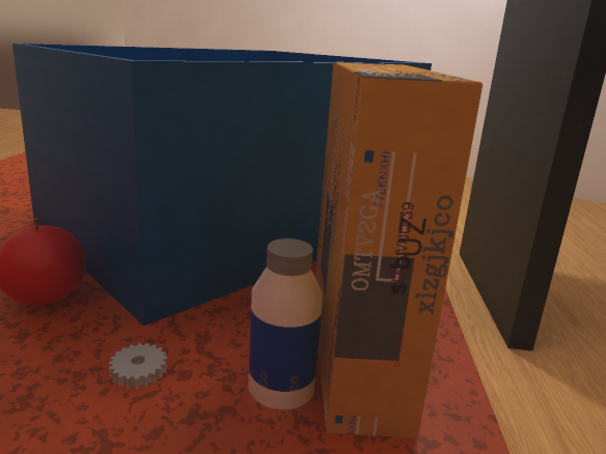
Question: Give me the direct distance from the surface at (413,398) to the bottle at pixel (284,327). Round it.
Answer: Approximately 9cm.

Question: Does the surface at (93,58) lie beyond 30cm of the camera? Answer yes or no.
Answer: Yes

Question: Is it the box at pixel (388,237) or the gear at pixel (138,365) that's closer to the camera?
Answer: That would be the box.

Question: What is the depth value of the bottle at pixel (284,327)? Round it.
Answer: About 31cm.

Question: How far is the surface at (110,50) from me, looking through this camera? Round it.
Answer: 60cm, roughly.

Question: How much farther into the scene does the surface at (531,319) lie than the surface at (257,220)? Round it.
Answer: It's 112cm farther away.

Question: Give the depth of the surface at (413,398) relative to the camera. Round it.
Answer: It's roughly 31cm from the lens.

